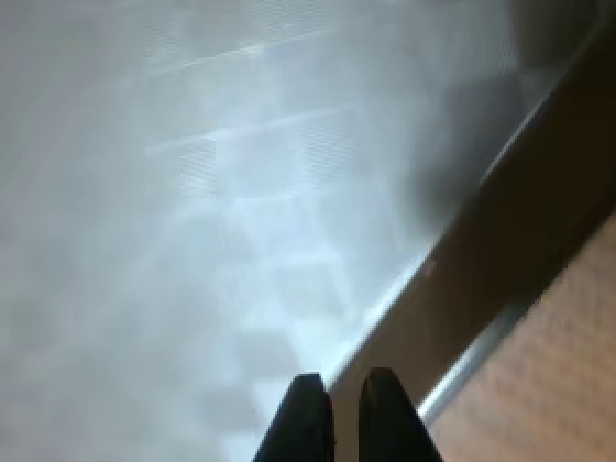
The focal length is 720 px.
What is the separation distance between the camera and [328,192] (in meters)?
0.116

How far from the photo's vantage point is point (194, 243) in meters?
0.129

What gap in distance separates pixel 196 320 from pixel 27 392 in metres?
0.052

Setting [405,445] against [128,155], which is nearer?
[405,445]

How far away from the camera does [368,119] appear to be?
10.8 centimetres

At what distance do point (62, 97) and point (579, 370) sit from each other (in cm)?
9.9

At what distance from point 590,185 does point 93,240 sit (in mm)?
88

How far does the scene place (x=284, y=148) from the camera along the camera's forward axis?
0.115 m

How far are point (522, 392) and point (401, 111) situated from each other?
0.178ft

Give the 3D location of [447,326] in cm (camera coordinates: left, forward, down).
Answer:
(-2.4, 12.2, 1.6)

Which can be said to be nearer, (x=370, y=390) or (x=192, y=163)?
(x=370, y=390)

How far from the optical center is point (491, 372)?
124 millimetres

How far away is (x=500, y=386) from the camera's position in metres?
0.124

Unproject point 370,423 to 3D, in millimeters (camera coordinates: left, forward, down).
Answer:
(-7, 84, 22)

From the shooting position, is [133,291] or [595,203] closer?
[595,203]

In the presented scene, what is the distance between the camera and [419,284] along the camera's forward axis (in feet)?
0.394

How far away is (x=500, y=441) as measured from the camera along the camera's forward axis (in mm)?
130

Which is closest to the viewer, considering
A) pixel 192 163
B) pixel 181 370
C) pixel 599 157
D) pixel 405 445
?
pixel 405 445

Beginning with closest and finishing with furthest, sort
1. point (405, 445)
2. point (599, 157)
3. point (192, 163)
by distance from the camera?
1. point (405, 445)
2. point (599, 157)
3. point (192, 163)

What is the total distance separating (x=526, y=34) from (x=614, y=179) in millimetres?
25

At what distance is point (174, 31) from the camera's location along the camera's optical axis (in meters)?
0.111

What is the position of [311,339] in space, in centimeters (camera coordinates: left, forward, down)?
(-0.1, 13.2, 2.0)

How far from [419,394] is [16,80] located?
0.090m
